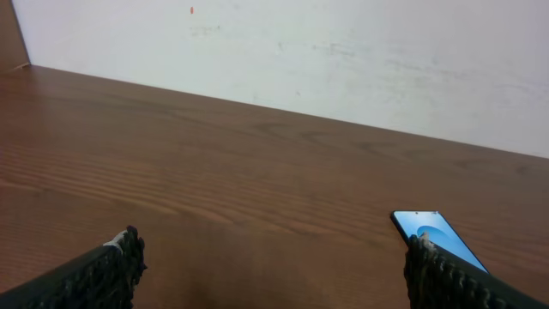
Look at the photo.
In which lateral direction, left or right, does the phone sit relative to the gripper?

right

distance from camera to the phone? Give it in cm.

35.7 centimetres

